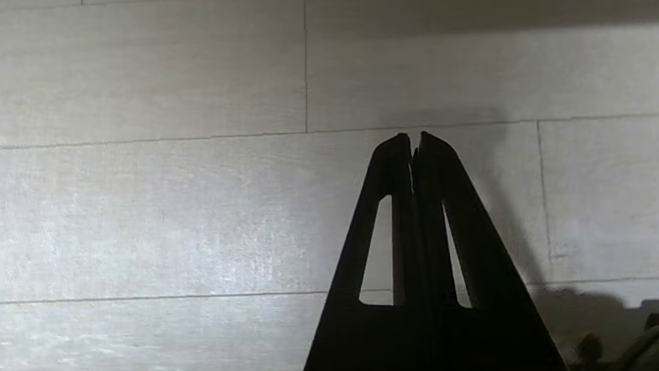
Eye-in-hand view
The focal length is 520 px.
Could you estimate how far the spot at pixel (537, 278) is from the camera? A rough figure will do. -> Roughly 604 mm
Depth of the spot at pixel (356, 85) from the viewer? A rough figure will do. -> Roughly 670 mm
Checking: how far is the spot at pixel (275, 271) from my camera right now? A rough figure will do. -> Roughly 646 mm
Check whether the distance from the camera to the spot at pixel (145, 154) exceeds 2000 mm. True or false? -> False
